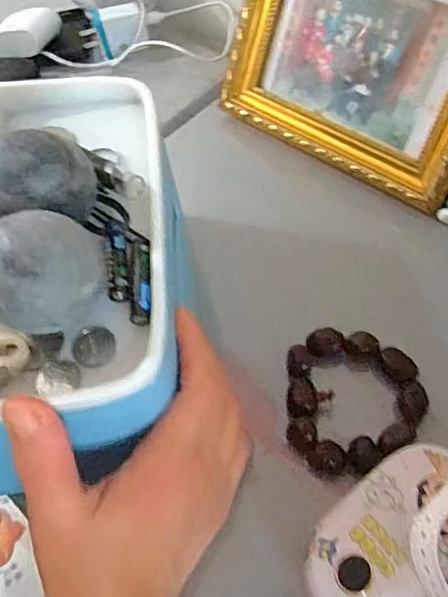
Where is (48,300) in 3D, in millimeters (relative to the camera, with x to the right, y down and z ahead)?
(-67, 1, 207)

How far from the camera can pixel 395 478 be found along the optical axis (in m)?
0.258

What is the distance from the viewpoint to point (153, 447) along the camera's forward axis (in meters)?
0.231

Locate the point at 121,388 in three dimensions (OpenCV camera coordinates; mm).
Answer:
(-40, 35, 209)

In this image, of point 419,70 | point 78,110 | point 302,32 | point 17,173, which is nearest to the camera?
point 17,173

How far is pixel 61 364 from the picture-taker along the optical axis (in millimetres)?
231

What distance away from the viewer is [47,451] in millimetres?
203

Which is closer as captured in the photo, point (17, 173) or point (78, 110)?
point (17, 173)

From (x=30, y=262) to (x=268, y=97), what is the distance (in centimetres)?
29.0

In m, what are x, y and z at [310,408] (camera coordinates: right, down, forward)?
(0.050, 0.063, 0.300)

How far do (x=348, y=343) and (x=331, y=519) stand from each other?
0.342 feet

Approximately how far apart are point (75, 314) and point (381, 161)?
26.3 cm

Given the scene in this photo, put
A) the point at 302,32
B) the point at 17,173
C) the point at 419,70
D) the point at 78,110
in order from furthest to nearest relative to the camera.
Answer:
the point at 302,32 → the point at 419,70 → the point at 78,110 → the point at 17,173

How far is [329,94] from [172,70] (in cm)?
18.6

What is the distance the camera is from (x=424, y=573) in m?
0.225

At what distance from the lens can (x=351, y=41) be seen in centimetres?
37.5

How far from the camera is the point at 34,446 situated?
0.659ft

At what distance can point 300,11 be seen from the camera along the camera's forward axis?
1.288 feet

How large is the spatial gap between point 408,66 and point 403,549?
0.304 metres

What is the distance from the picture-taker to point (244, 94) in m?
0.435

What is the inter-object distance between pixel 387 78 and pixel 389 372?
8.31 inches

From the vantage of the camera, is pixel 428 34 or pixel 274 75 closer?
pixel 428 34
